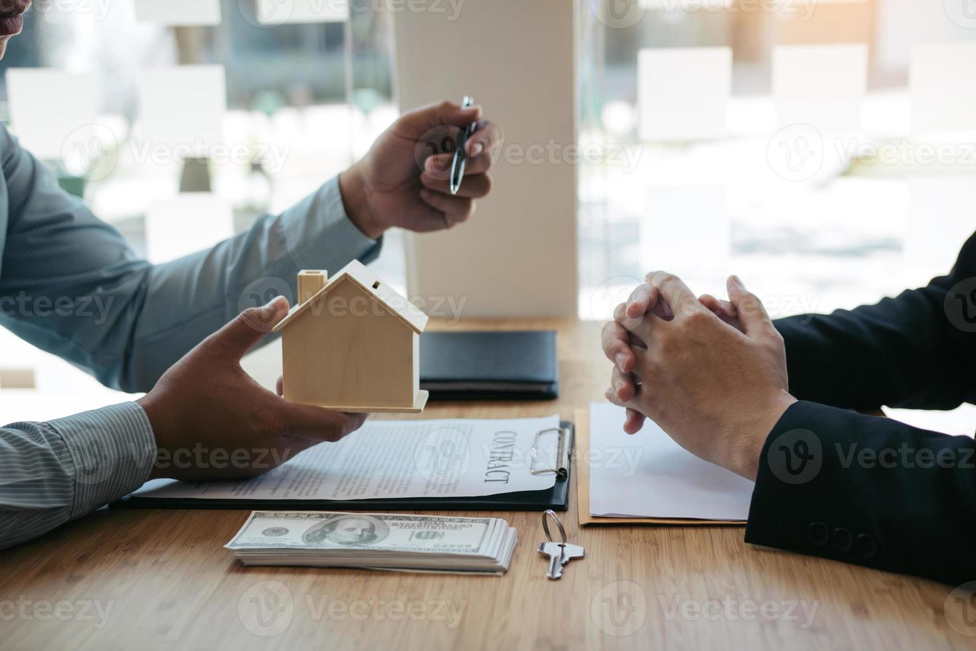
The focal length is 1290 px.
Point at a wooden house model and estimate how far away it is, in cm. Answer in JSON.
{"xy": [352, 345], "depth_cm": 82.1}
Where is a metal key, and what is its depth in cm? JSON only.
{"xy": [558, 549], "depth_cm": 74.5}
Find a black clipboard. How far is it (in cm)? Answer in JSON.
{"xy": [394, 503], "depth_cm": 79.9}
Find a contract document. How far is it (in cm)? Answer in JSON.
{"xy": [396, 465], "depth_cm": 85.9}
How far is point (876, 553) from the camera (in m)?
0.72
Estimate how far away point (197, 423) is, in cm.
81.6
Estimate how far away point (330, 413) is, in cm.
82.7
